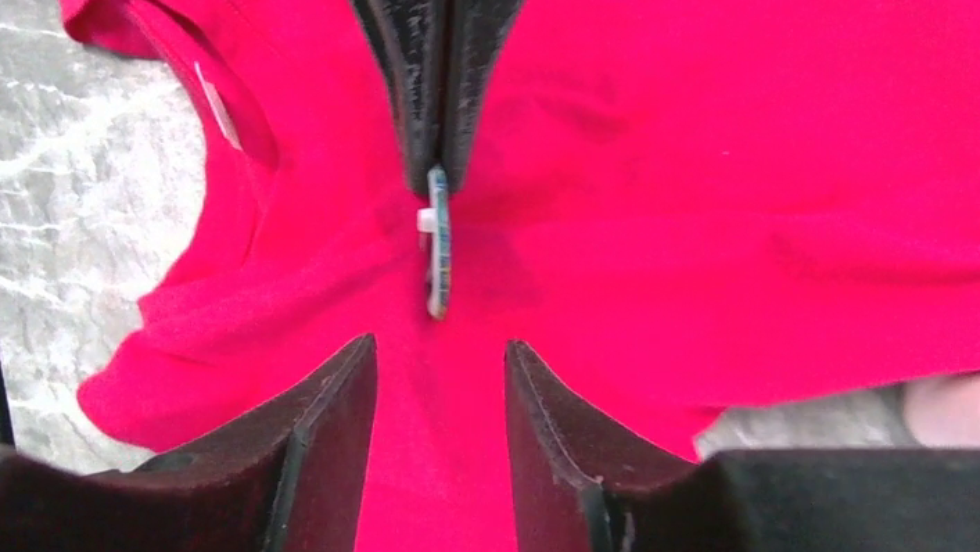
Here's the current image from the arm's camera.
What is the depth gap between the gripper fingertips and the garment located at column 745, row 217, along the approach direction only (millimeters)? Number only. 85
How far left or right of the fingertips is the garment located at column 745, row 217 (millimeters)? right: 115
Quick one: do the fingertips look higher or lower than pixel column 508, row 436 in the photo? higher
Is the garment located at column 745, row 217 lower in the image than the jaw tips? no
